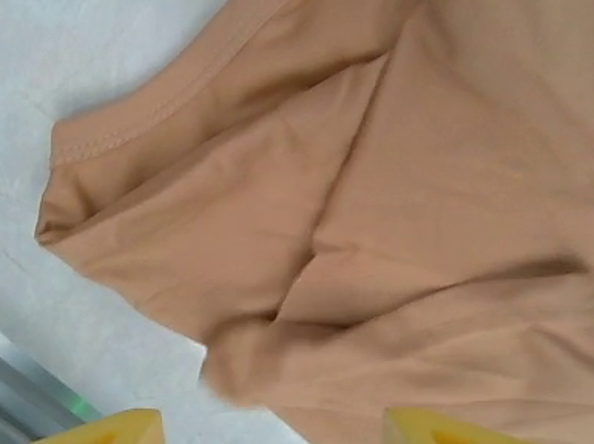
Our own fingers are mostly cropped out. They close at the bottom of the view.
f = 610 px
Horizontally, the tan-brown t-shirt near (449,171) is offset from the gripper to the right.
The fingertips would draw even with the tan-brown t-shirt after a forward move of 11.9 cm.
